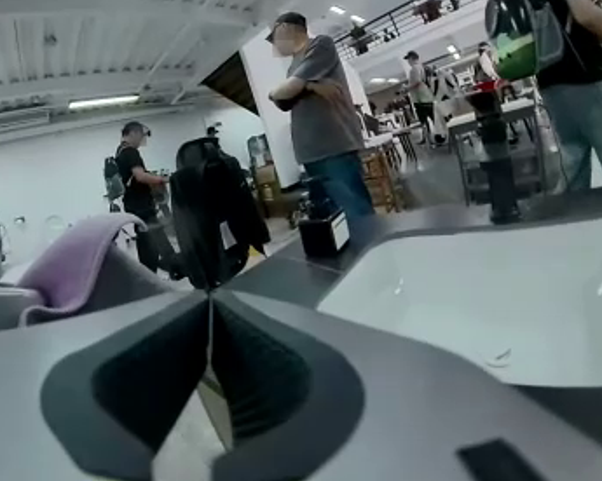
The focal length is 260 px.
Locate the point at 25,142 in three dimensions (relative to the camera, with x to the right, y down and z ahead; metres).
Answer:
(-4.594, -1.410, 2.636)

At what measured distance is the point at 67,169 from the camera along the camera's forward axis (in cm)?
332.5

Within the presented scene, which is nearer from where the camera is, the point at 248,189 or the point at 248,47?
the point at 248,189

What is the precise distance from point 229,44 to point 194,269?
3408 mm

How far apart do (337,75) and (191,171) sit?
3.031 feet

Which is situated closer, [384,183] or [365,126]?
[384,183]

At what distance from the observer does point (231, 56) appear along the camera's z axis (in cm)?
360.7

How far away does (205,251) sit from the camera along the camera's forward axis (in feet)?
4.543

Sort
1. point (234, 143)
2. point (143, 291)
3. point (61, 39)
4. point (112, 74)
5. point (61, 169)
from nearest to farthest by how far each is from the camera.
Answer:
1. point (143, 291)
2. point (61, 39)
3. point (112, 74)
4. point (61, 169)
5. point (234, 143)

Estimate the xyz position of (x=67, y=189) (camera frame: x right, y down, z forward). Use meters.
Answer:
(-4.061, -0.688, 3.400)

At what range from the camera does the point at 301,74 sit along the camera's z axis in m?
1.171

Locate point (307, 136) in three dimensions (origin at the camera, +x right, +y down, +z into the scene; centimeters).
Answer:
(5.6, -53.6, 134.7)

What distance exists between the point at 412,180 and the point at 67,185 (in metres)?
5.289

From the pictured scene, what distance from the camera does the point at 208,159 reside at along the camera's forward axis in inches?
52.37

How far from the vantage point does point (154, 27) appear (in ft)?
6.970

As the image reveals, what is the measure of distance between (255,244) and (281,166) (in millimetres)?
2424

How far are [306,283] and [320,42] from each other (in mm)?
1268

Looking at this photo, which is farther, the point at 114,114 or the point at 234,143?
the point at 234,143

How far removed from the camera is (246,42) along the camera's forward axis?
124.42 inches

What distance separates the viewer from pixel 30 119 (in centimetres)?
243.7

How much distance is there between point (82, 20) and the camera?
1.397 m

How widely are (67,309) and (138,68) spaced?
4.593m

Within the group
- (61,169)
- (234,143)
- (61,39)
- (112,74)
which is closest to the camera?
(61,39)
